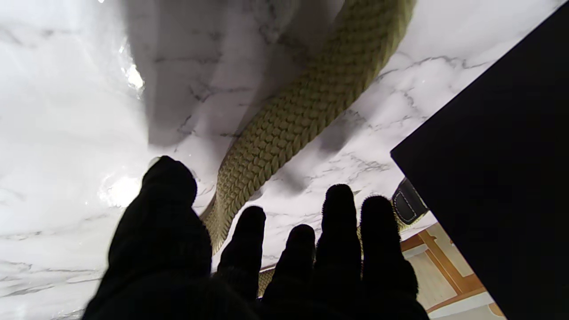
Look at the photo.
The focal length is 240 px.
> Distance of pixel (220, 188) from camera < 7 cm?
no
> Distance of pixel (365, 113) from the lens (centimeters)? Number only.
14.1
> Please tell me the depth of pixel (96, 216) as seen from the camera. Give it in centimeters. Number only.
14.7
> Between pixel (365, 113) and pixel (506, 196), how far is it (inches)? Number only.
3.4
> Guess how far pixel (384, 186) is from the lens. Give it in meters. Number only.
0.232
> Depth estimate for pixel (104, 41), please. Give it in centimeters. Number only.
7.8
